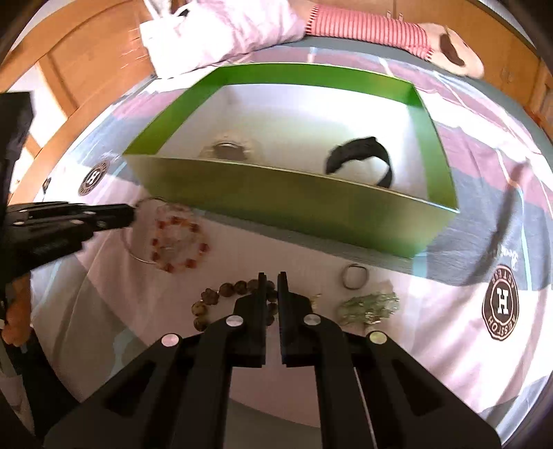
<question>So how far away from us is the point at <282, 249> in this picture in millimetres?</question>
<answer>I'd say 173mm.</answer>
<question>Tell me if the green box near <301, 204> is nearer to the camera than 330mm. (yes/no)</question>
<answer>Yes</answer>
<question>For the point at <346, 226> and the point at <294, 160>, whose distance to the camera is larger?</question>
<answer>the point at <294, 160></answer>
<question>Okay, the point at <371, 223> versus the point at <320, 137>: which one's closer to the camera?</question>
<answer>It looks like the point at <371, 223> is nearer.</answer>
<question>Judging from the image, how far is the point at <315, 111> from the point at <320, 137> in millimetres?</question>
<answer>Around 64mm.</answer>
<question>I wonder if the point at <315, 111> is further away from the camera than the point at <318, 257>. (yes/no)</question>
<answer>Yes</answer>
